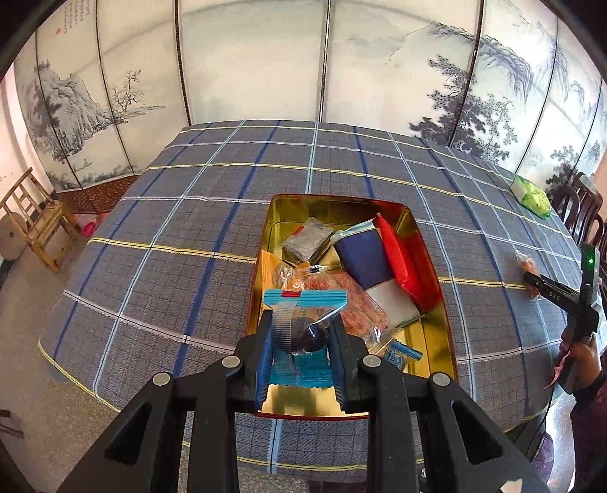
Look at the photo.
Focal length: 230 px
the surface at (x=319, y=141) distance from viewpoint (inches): 19.3
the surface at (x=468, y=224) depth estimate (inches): 13.5
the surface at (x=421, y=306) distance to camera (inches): 8.8
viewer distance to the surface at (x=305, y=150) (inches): 18.0
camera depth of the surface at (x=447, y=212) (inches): 14.1
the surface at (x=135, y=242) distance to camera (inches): 11.2
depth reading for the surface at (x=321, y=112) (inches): 26.9
